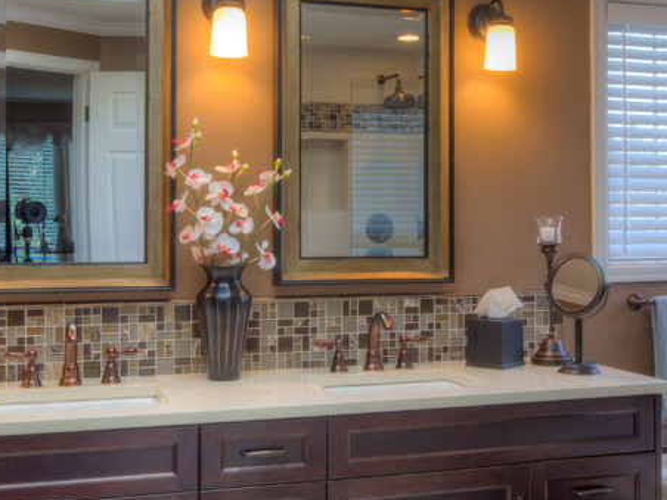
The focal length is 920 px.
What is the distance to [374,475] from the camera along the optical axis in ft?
7.80

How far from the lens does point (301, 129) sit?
2.94m

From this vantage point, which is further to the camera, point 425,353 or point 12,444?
point 425,353

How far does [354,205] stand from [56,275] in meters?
0.94

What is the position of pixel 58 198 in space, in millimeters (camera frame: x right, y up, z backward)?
(-802, 148, -2735)

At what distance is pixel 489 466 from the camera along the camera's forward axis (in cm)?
247

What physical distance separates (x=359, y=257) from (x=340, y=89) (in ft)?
1.77

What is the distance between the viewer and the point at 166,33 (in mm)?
2820

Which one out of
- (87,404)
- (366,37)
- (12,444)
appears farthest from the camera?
(366,37)

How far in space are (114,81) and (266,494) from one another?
1303 mm

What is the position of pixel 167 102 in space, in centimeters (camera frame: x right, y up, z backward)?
(-50, 44, -281)

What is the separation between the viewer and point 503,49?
3.02m

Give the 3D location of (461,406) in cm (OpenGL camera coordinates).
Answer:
(34, -42, -245)

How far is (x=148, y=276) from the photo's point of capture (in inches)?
110

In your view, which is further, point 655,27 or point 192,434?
point 655,27

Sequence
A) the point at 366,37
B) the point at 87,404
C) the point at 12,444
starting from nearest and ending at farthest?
the point at 12,444
the point at 87,404
the point at 366,37

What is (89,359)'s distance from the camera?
2.75 metres

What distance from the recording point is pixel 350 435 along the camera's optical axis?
237 centimetres

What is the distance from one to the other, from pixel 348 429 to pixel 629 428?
85cm

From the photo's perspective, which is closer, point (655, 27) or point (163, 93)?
point (163, 93)

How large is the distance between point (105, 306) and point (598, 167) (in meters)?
1.74

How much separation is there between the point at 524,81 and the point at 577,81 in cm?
21

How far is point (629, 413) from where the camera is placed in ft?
8.57
